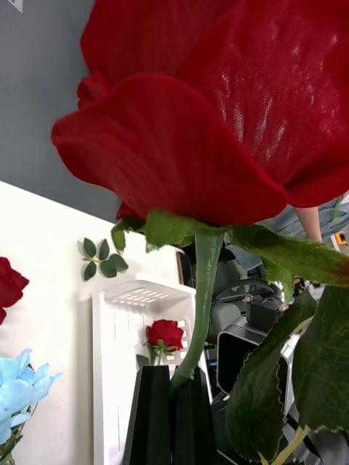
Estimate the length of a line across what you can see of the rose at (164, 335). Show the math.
Actual span ≈ 8.2 cm
Edge pixels: (147, 335), (182, 335)
Apparent span = 182 − 147 = 35 px
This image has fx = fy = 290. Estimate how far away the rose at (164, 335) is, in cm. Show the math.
Distance = focal length × actual span ÷ apparent span = 290 × 8.2 ÷ 35 = 67.9 cm
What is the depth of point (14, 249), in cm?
47.3
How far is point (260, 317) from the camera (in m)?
0.169
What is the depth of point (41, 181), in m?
1.557
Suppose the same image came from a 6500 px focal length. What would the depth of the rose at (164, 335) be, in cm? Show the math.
Distance = focal length × actual span ÷ apparent span = 6500 × 8.2 ÷ 35 = 1522.9 cm
